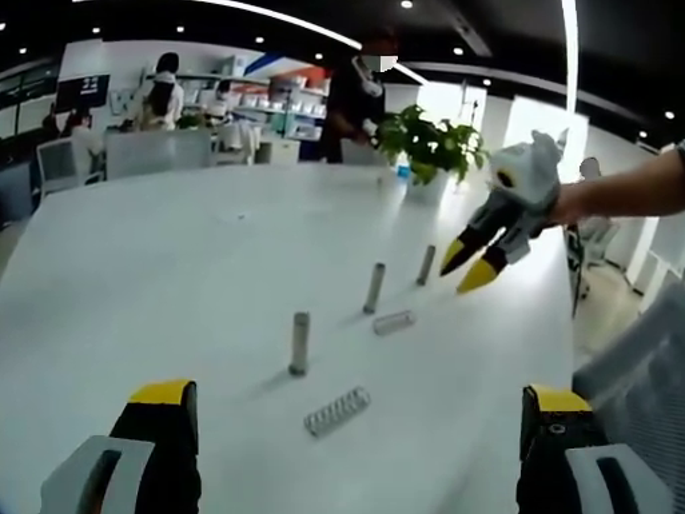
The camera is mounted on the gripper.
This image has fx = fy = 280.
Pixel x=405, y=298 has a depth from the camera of 0.35 metres.
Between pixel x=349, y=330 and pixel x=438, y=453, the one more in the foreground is pixel x=438, y=453.
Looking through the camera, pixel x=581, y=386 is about 0.21 metres away.
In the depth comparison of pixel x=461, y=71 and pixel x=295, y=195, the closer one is pixel x=295, y=195.
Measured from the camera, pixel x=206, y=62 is 3.81 metres away.
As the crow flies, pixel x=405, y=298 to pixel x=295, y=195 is 0.49 metres.
